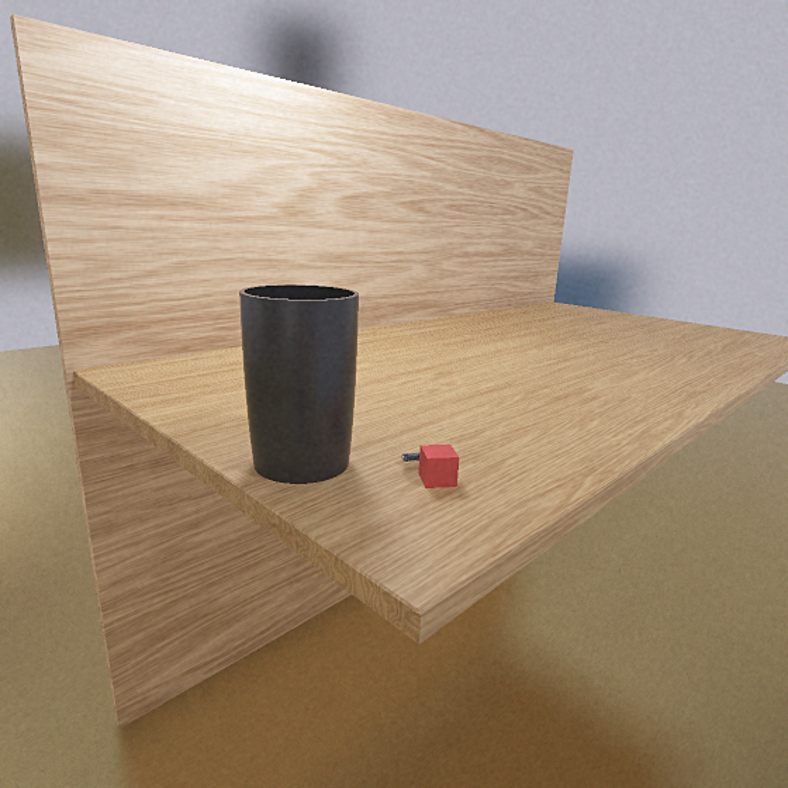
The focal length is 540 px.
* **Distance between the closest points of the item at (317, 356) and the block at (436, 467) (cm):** 7.8
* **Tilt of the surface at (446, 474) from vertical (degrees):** 0
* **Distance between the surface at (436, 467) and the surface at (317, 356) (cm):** 17.1
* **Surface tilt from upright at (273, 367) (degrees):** 1
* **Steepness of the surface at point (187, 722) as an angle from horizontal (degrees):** 0
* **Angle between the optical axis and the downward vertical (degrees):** 72
